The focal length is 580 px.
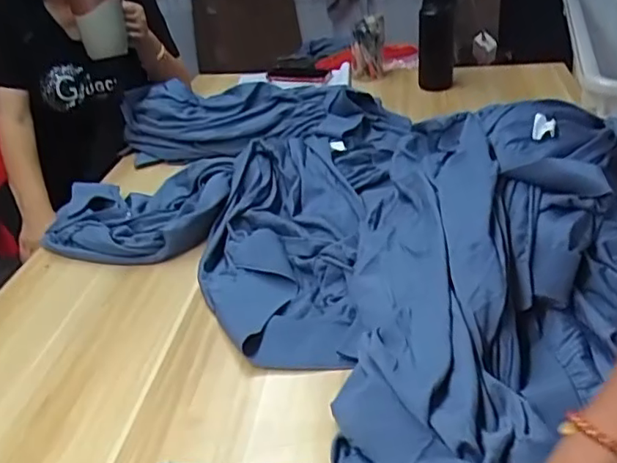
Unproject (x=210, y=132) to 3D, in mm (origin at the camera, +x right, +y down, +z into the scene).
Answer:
(-191, -194, 1127)

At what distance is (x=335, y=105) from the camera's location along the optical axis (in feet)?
3.676

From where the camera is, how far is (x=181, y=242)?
908mm

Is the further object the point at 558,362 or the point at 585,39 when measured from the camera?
the point at 585,39

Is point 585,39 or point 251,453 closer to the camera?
point 251,453

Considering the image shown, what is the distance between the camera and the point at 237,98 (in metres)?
1.158

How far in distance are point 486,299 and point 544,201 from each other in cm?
16.3

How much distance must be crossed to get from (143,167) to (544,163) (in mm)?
746

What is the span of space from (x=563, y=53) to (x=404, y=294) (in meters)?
1.449

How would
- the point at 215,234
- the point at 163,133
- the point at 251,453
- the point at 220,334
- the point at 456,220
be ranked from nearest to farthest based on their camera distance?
the point at 251,453, the point at 456,220, the point at 220,334, the point at 215,234, the point at 163,133

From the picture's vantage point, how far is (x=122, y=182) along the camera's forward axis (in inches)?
45.11

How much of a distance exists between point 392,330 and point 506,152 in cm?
30.0

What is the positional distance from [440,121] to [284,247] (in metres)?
0.293

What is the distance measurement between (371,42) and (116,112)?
2.144 ft

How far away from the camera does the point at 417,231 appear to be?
0.723 metres

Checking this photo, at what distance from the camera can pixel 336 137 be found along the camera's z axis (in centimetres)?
106.6

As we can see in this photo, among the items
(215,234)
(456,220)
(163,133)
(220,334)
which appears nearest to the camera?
(456,220)

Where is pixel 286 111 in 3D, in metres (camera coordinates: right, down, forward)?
(-0.043, -0.233, 1.125)

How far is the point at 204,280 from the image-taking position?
32.51 inches

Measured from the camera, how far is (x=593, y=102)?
3.789ft

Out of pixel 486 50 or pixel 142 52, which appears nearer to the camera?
pixel 142 52

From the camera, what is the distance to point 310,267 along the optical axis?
2.689ft

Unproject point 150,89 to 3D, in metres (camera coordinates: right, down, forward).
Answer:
(-0.321, -0.288, 1.175)
